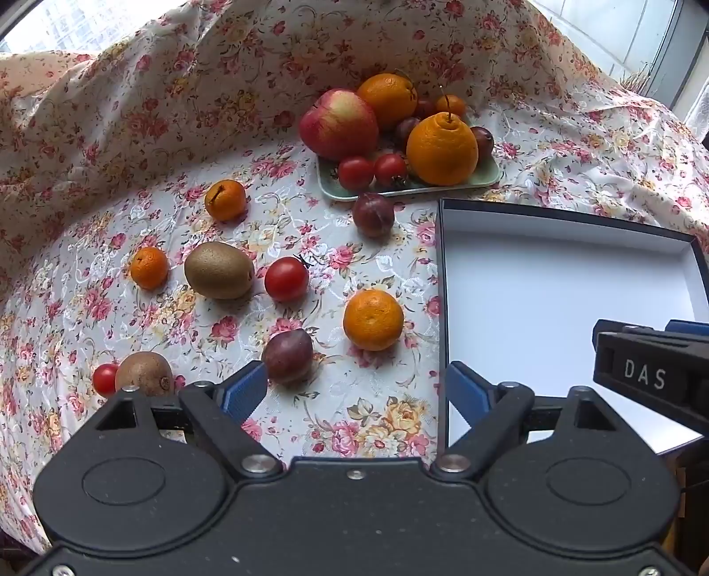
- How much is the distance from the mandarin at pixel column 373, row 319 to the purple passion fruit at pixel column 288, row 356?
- ~62 mm
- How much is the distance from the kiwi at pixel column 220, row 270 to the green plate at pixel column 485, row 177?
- ~267 mm
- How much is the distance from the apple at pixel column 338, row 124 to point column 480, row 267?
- ~176 mm
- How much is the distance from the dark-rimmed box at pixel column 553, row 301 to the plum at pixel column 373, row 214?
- ~171 mm
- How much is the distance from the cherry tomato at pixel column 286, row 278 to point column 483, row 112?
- ~328 mm
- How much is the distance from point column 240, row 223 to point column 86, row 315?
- ~206 mm
